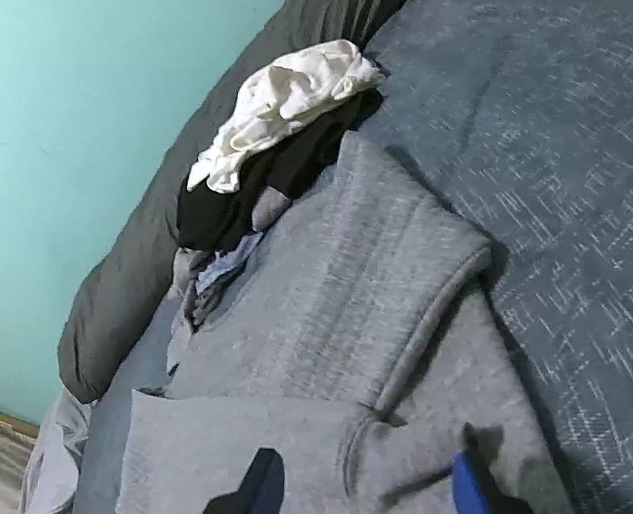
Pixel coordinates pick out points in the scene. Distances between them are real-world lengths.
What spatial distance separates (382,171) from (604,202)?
0.161 m

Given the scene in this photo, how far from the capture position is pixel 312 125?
0.560 m

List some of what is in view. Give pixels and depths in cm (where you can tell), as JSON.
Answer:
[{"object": "sleeve", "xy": [209, 444]}, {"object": "sweater", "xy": [342, 306], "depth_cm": 26.0}]

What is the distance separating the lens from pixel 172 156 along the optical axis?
3.192 ft

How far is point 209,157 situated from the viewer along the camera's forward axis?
65.7 cm

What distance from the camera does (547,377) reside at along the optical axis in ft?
0.455

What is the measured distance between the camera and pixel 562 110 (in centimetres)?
20.8

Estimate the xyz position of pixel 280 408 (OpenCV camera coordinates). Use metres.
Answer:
(-0.024, 0.096, 0.258)

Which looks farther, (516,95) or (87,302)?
(87,302)

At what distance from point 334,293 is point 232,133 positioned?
1.314 feet

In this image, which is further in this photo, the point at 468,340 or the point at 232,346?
the point at 232,346

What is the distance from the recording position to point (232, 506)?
82 mm

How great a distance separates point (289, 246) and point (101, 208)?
1.073 meters

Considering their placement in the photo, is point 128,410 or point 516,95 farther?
point 128,410

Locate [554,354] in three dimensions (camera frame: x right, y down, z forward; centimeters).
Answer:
(9.1, 3.4, 14.2)

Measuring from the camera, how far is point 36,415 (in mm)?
1748

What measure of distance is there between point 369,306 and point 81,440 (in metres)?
1.419

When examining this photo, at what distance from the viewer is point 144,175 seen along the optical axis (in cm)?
120.9
